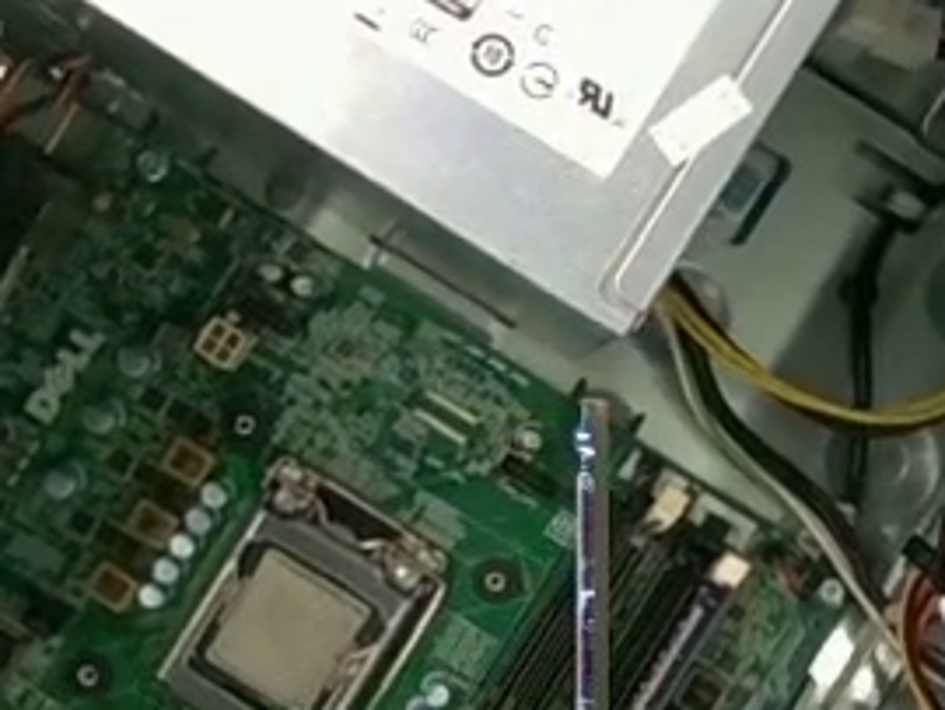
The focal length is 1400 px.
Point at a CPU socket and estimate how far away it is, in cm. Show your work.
Pixel: (323, 596)
Opposite edges: (221, 573), (387, 670)
Apparent size = √((387 − 221)² + (670 − 573)²) = 192 px
True size ≈ 4.8 cm
Depth = focal length × true size ÷ apparent size = 1400 × 4.8 ÷ 192 = 35.0 cm
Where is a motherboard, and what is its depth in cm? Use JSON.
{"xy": [159, 701], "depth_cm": 35.1}
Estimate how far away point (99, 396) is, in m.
0.352
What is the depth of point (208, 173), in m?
0.355
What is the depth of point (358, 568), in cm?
34.6
